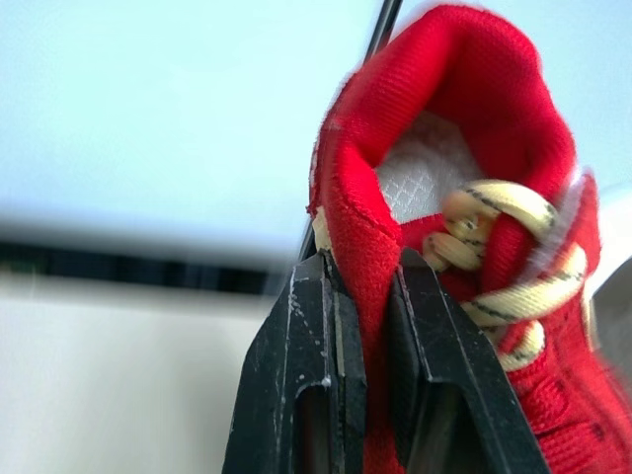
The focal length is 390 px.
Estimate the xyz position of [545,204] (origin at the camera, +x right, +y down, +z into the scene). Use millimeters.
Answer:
(45, -6, 77)

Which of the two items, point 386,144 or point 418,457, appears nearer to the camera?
point 418,457

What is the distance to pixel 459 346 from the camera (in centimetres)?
6.1

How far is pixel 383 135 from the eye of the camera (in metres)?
0.09

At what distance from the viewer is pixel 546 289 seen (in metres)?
0.07

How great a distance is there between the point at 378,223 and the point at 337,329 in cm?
2.1

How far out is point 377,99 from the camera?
0.08 meters

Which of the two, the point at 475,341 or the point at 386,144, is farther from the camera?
the point at 386,144

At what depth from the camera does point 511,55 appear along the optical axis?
8.4cm

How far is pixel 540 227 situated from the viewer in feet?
0.25

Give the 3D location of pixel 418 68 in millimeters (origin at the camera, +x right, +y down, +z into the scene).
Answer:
(21, -35, 82)

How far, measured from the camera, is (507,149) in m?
0.10

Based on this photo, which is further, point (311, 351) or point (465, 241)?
point (465, 241)

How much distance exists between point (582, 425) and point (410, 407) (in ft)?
0.15

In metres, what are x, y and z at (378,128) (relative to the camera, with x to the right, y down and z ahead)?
(0.013, -0.023, 0.084)

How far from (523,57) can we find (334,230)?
5.6 centimetres

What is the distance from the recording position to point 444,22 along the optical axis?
8.2 cm

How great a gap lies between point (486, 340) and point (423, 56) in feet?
0.19

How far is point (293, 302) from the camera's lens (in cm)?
6.6

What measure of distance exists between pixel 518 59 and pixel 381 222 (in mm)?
49

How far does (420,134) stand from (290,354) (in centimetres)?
7.4
